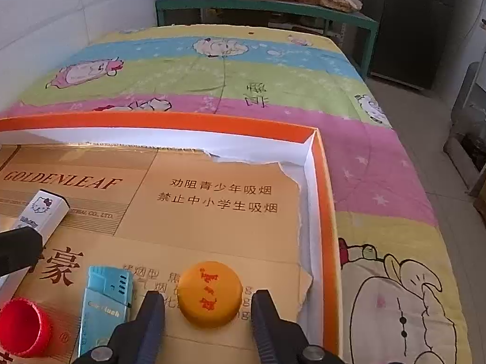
Q: If you cut the photo vertically between the red cap @ <22, 328> and the orange bottle cap @ <208, 285>, would the orange bottle cap @ <208, 285> be on the right-hand piece?
A: yes
Q: To crop the blue lighter out of this picture while leaving the red cap @ <22, 328> in, which edge, left or right, should the crop come from?
A: right
Q: Which side of the image centre has room free of the blue lighter, right or left?
A: right
